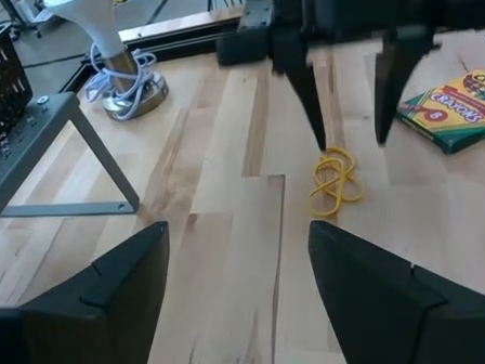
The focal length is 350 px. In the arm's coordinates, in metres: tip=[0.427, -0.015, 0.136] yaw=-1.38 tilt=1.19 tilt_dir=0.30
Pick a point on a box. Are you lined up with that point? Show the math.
Box: pixel (476, 105)
Where the gripper would land if lowered vertically: below the image
Offset right in the image ≈ 0.198 m
Offset up in the image ≈ 0.200 m
Image right, in the arm's axes = (cos(yaw), sin(yaw)) = (cos(-1.38), sin(-1.38)) = (0.190, -0.982)
Image up, in the arm's axes = (-sin(yaw), cos(yaw)) = (0.982, 0.190)
Move = offset right · image right + offset up · image up = 0.198 · (0.190, -0.982) + 0.200 · (0.982, 0.190) = (0.234, -0.156) m
Goal = tip + move = (0.427, -0.015) + (0.234, -0.156) = (0.661, -0.171) m
Length of the move = √(0.234² + (-0.156)²) = 0.281 m
Lined up (within 0.02 m)? 0.281 ≥ 0.02, so no
